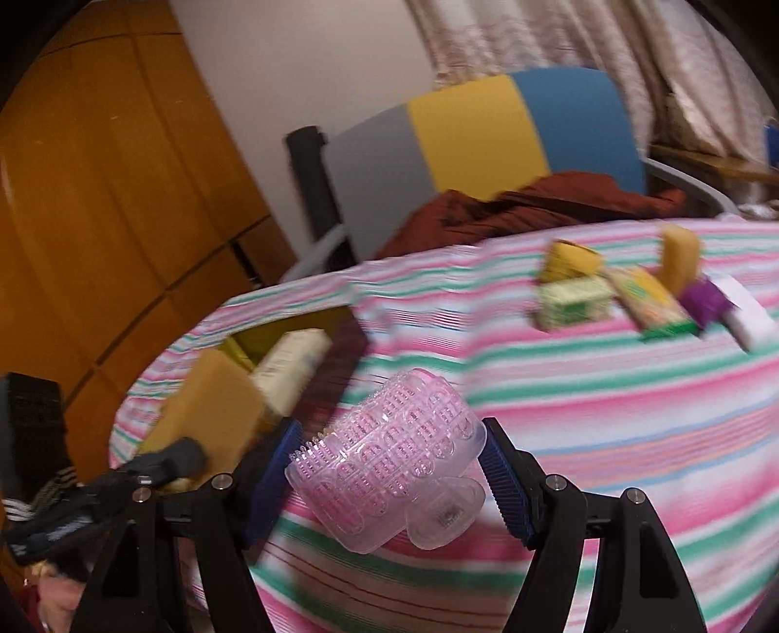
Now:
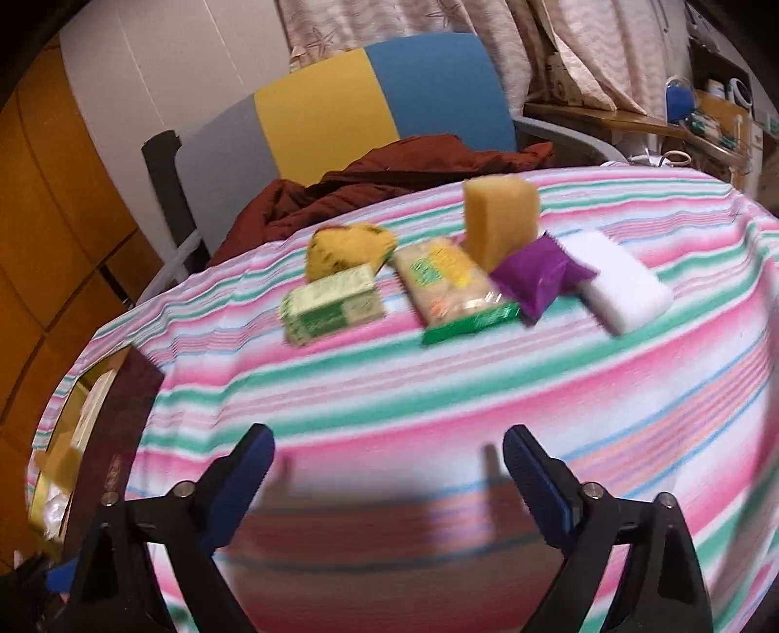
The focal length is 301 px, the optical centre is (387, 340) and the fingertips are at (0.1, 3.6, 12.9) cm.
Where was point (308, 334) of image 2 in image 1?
[564, 321]
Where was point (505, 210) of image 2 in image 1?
[686, 253]
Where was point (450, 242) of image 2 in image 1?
[644, 270]
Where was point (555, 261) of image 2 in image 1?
[715, 294]
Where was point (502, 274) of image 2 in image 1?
[684, 300]
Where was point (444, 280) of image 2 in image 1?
[651, 298]
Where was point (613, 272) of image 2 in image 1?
[744, 307]
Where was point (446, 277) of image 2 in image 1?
[652, 296]
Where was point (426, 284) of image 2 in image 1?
[640, 299]
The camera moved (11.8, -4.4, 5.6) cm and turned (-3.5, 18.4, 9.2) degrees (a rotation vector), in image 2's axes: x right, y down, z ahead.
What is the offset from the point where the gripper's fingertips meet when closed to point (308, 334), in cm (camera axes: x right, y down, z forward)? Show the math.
Same point in image 1: (564, 321)
Lens distortion: too large to triangulate
Depth ~ 20.6 cm
Right of the camera ~ -5.6 cm
Down from the camera ~ -0.5 cm
Offset = (right, down, depth) - fingertips = (-5.6, -0.5, 20.6) - (0.1, 3.6, 12.9) = (-5.7, -4.1, 7.7) cm
Between the fingers? no
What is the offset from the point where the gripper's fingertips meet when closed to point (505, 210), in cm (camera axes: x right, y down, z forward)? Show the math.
Same point in image 1: (686, 253)
Lens distortion: too large to triangulate
Depth ~ 17.6 cm
Right of the camera ~ 7.9 cm
Down from the camera ~ -8.7 cm
Offset = (right, down, depth) - fingertips = (7.9, -8.7, 17.6) - (0.1, 3.6, 12.9) = (7.8, -12.3, 4.7) cm
Between the fingers? no
